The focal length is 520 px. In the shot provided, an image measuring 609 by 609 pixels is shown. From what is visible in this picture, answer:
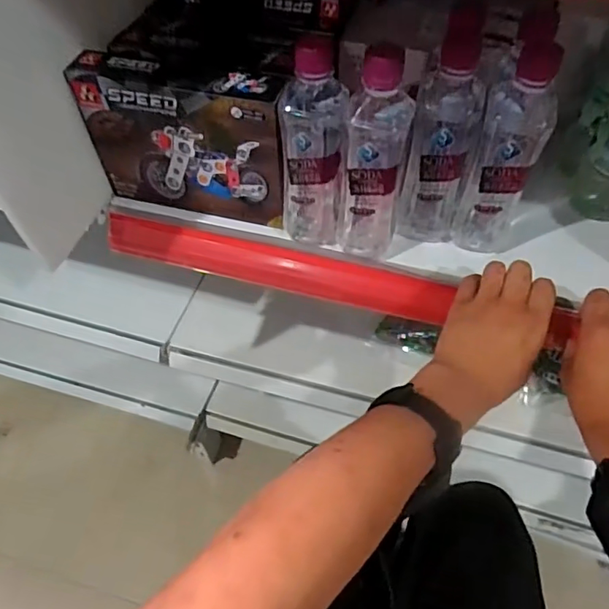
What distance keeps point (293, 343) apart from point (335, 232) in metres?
0.337

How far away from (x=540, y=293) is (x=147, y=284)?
0.617m

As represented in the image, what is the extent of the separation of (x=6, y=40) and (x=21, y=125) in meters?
0.064

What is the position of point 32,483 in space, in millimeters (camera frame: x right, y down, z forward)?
(-662, 434, 1266)

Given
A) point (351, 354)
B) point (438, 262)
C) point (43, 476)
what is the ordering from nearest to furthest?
1. point (438, 262)
2. point (351, 354)
3. point (43, 476)

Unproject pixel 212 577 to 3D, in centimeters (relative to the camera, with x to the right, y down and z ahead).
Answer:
(-4.0, 11.8, 22.4)

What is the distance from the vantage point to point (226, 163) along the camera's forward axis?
50.4 centimetres

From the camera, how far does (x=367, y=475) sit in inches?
11.39

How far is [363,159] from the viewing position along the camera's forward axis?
43.5 cm

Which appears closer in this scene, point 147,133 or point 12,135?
point 12,135

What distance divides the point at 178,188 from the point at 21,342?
0.972 metres

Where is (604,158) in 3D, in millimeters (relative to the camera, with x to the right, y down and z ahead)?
(291, -142, 505)

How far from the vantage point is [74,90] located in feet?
1.592

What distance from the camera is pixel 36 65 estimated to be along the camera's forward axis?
0.439m

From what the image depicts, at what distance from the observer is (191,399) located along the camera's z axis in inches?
44.40

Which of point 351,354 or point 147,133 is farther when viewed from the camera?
point 351,354

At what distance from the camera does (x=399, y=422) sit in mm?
337

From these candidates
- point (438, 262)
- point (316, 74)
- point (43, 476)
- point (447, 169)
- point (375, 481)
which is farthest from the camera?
point (43, 476)

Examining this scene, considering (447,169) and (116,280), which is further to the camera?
(116,280)

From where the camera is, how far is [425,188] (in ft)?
1.637

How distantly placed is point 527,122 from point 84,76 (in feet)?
1.298

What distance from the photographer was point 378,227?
1.619 feet

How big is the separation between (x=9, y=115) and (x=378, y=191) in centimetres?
31.2
